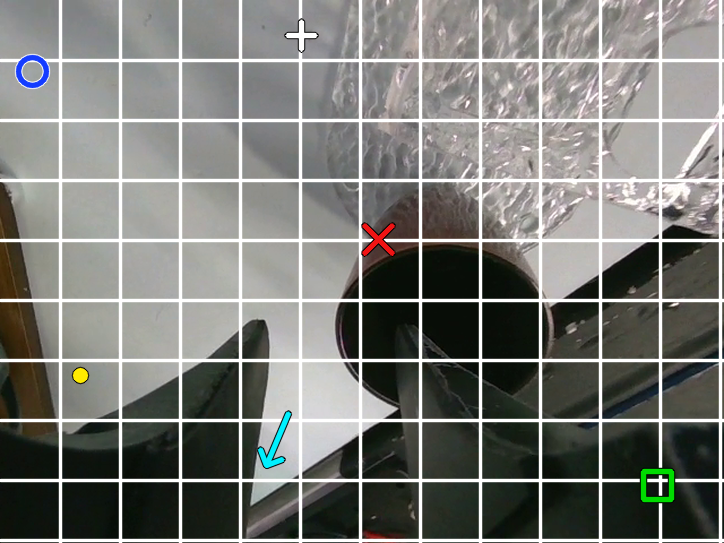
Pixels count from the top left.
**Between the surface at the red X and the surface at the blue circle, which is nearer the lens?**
the surface at the red X

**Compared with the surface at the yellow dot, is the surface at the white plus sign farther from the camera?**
no

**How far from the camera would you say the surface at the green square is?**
3.5 cm

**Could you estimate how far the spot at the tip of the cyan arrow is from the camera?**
33.0 cm

